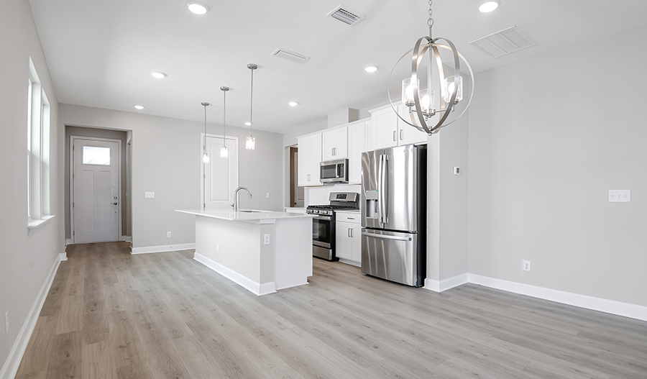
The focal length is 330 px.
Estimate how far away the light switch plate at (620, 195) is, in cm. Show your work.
Edge pixels: (608, 196), (630, 195)
True size ≈ 20.8 cm
Size in pixels = √((630 - 608)² + (196 - 195)²) = 22 px
Distance from the camera = focal length · true size / size in pixels = 330 · 20.8 / 22 = 312.0 cm
